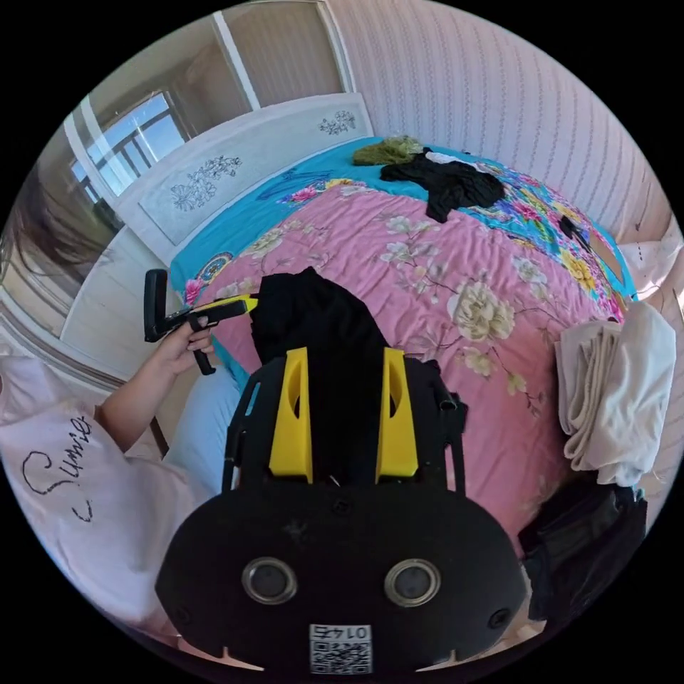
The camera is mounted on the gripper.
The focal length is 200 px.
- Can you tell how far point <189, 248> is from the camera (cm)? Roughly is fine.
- It's about 76 cm away.
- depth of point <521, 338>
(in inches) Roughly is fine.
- Roughly 14 in from the viewpoint.
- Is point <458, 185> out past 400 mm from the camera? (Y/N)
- Y.
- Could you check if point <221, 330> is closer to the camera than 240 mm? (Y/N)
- N.
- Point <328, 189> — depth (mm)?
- Roughly 747 mm.
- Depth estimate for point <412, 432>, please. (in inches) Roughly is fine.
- I'd estimate 3 in.
